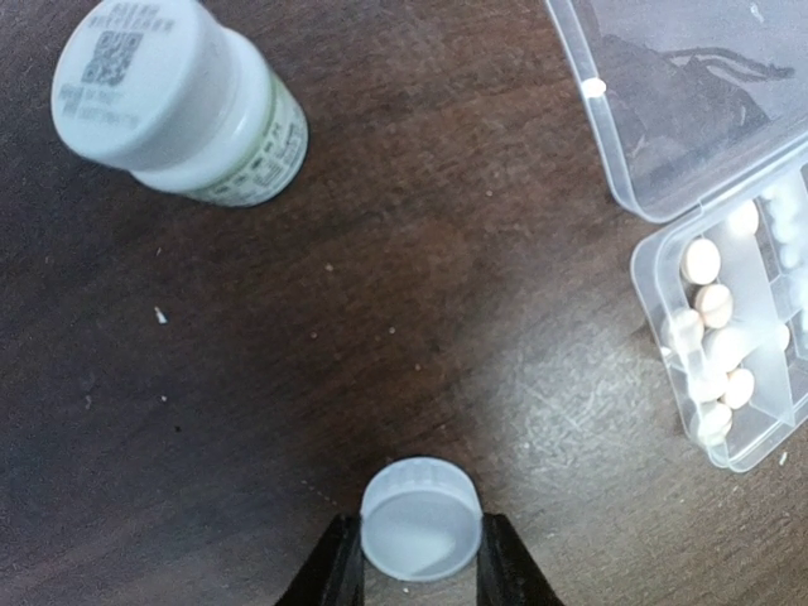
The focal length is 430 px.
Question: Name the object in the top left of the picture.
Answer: A white bottle with a cap

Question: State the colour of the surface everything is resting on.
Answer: Dark brown

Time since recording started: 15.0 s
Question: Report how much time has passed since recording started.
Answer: 15.0 seconds have passed since recording started.

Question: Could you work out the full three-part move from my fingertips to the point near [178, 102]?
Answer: Left by 2.9 centimeters, up by 9.3 centimeters and back by 1.6 centimeters.

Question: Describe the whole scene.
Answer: A dark wooden surface holds a white bottle with a printed label and an open clear plastic case with small round tablets in it. At the bottom, two black gripper fingers are on either side of a small whitish round cap-like object. A few tiny pale specks are scattered over the surface.

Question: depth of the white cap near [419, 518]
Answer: ~8.6 centimeters.

